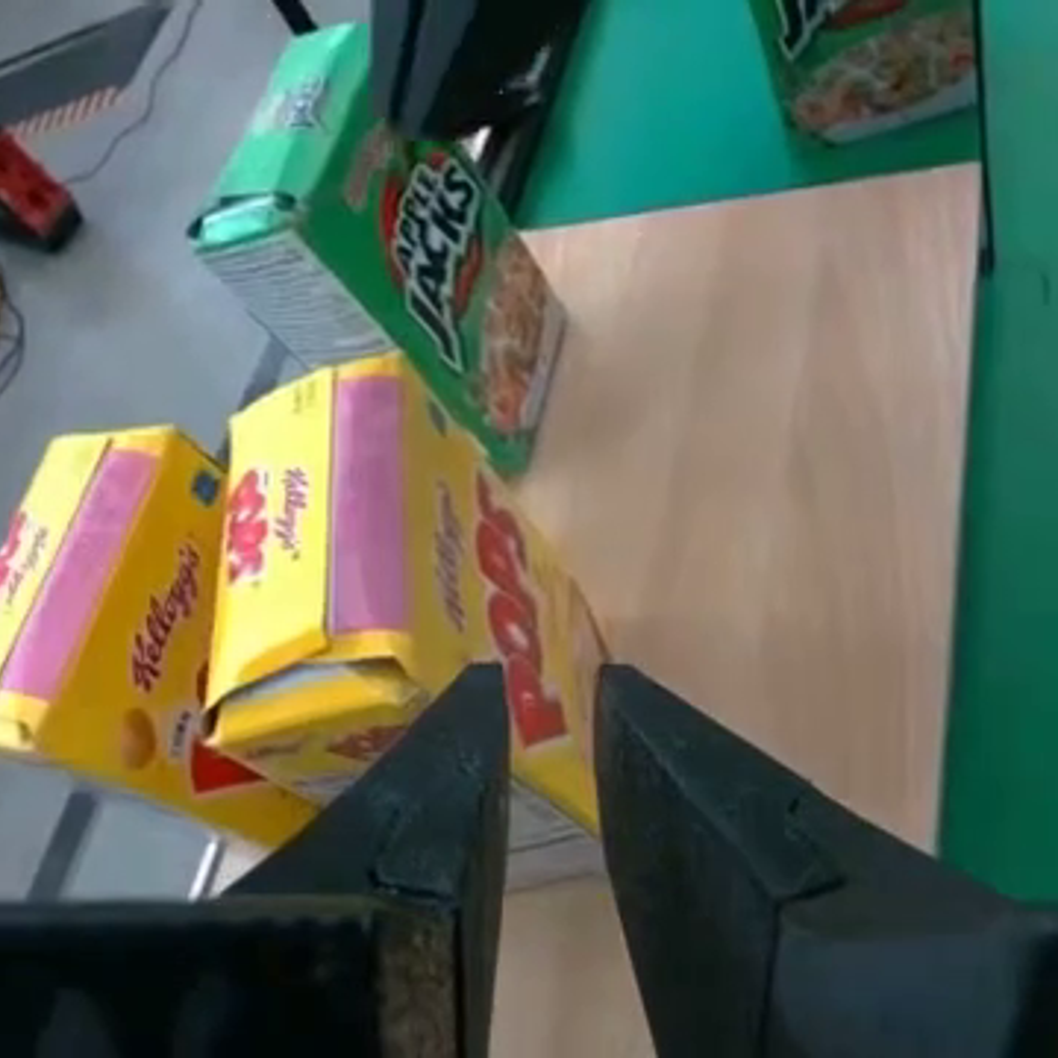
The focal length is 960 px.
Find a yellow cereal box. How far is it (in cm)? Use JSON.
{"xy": [392, 577], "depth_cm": 15.5}
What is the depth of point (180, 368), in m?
2.06
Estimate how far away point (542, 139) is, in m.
0.47
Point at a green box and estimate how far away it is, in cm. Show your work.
Position in the image: (871, 57)
Opposite edges: (771, 72), (977, 72)
Span in the image = 977 - 771 = 206 px
Real span ≈ 7.5 cm
Distance from the camera = focal length * real span / span in the image = 960 * 7.5 / 206 = 35.0 cm
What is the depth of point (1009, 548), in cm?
27.5
